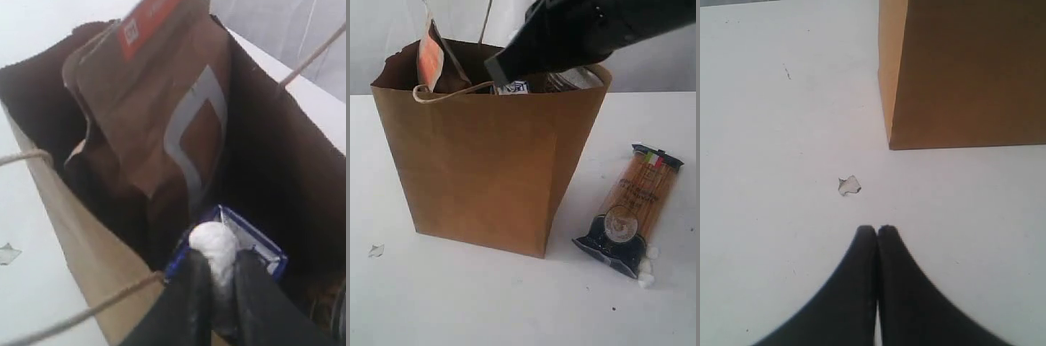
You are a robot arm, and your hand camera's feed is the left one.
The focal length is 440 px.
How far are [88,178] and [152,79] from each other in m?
0.055

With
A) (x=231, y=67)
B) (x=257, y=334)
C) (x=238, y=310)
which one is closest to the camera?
(x=257, y=334)

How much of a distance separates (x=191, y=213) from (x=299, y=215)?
8.2 centimetres

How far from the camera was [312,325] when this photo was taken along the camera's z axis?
0.260 ft

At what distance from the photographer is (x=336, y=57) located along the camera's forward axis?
71.3 centimetres

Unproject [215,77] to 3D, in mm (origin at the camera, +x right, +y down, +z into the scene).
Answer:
(25, -56, 254)

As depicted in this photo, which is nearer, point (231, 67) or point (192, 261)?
point (192, 261)

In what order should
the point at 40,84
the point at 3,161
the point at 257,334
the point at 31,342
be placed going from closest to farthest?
1. the point at 257,334
2. the point at 40,84
3. the point at 31,342
4. the point at 3,161

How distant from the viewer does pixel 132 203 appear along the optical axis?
8.24 inches

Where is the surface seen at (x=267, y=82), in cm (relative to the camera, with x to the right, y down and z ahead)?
(5.5, -5.3, 25.1)

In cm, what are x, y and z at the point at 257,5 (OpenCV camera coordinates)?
(15.3, -30.2, 78.2)

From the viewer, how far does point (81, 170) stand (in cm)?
20.5

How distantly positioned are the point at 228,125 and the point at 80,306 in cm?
24.6

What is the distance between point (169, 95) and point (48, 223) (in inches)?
12.42

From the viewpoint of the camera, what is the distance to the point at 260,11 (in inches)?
30.84

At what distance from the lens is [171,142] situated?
0.726 feet

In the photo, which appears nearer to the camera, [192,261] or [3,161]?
[192,261]

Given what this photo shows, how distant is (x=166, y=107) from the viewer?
0.717ft

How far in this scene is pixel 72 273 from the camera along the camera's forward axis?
1.458ft

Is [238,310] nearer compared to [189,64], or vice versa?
[238,310]

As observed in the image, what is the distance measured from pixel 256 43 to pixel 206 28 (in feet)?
2.047

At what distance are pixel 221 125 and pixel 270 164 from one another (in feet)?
0.159

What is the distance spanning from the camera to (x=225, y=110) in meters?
0.268
